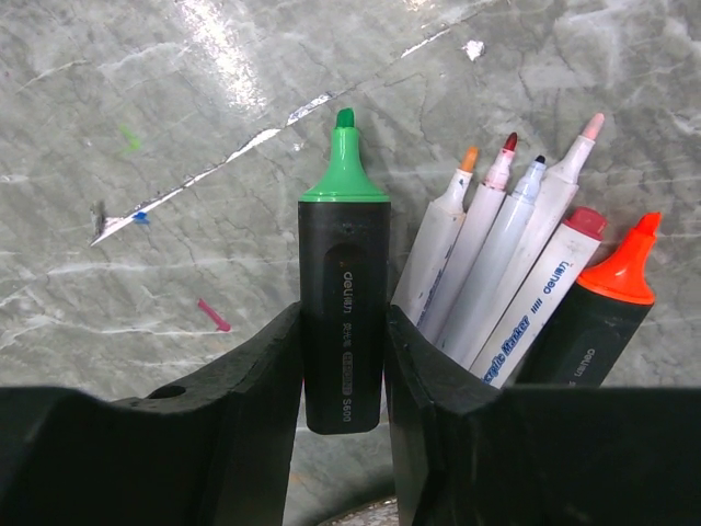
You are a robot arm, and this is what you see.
What's the distance to point (354, 67) from the camera position? Somewhere near 13.0 cm.
What's the z-distance of point (214, 290) from the camera? 16.4 cm, roughly.
Are the camera and point (400, 128) separated by more than 30 cm? No.
How far away from the viewer does point (348, 404) sit? Around 13.6 cm.
Camera-to-point (607, 151) range? I'd say 13.5 cm.
